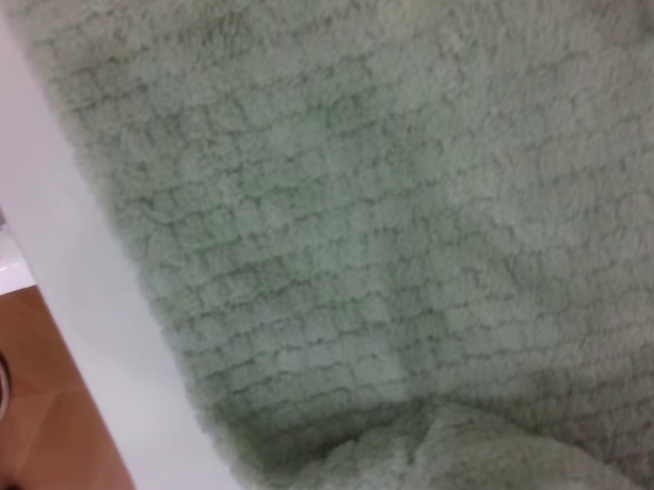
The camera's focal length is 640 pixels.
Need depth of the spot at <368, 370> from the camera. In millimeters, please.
Roughly 169 mm.

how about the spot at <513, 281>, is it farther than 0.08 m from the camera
yes

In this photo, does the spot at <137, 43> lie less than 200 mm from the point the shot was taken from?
yes

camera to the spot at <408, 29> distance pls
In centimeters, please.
The spot at <408, 29> sits about 13.7 cm away.

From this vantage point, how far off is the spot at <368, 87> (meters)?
Looks like 0.142 m.

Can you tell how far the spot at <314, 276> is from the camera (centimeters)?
The spot at <314, 276> sits about 16.1 cm away.

